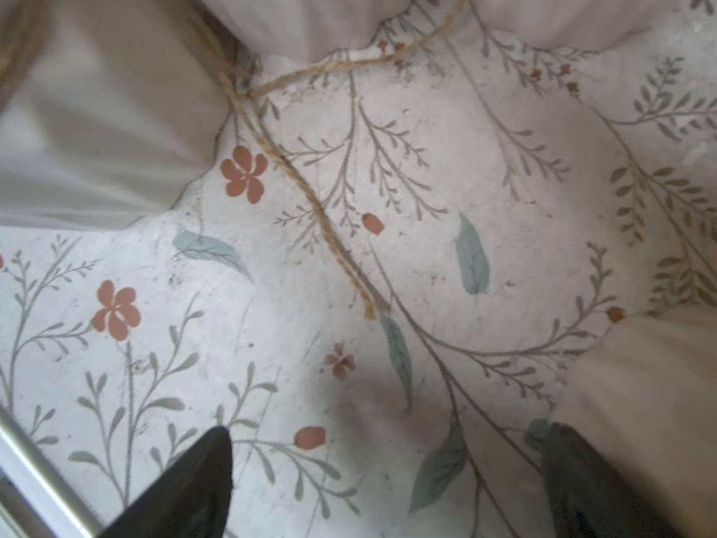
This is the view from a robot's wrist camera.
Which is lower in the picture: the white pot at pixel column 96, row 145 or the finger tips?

The finger tips.

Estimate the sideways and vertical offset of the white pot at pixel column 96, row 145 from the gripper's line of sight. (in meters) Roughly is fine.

Left by 0.08 meters and up by 0.06 meters.

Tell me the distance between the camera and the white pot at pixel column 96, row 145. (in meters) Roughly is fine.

~0.10 meters.

